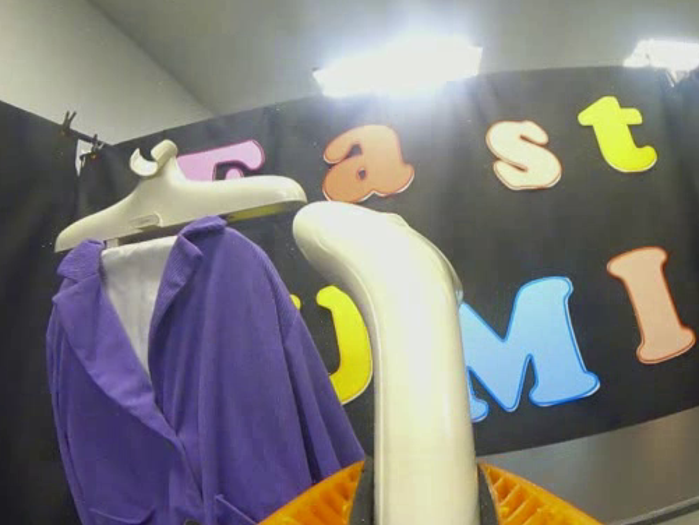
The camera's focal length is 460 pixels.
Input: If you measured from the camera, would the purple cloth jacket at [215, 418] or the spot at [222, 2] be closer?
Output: The purple cloth jacket at [215, 418] is the nearer one.
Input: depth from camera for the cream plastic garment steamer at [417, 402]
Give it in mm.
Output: Depth: 126 mm.
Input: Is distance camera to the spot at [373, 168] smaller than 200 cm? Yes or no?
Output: Yes
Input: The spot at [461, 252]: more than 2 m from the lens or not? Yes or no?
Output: No
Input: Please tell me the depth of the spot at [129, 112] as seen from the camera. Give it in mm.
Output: The depth is 2505 mm.
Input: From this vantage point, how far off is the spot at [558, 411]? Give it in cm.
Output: 82.8 cm or so.
